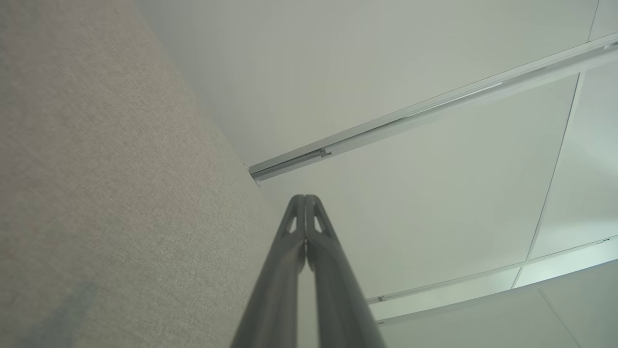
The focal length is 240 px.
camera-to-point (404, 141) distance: 29.5 in
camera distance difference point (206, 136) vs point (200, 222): 3.3 in
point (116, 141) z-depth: 7.0 in
